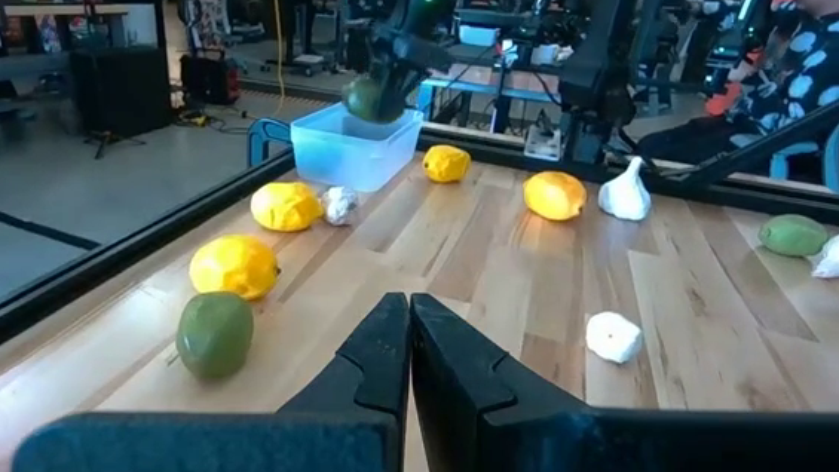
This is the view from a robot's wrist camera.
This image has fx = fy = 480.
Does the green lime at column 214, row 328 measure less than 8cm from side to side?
Yes

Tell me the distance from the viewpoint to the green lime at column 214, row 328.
It's 28.7cm away.

